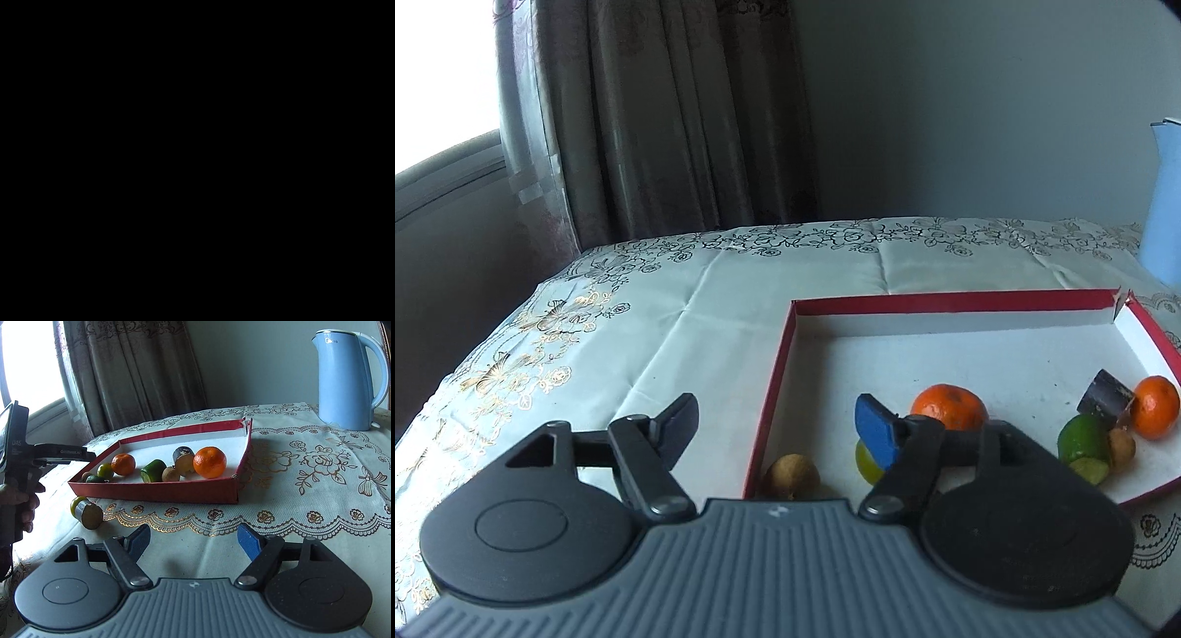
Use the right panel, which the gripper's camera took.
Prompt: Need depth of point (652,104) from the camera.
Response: 63.5 cm

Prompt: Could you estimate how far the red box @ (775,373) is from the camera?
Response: 22.2 cm

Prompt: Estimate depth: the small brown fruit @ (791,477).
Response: 16.6 cm

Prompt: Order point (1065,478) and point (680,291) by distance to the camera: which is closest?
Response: point (1065,478)

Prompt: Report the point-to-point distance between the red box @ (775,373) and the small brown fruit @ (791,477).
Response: 7.1 cm

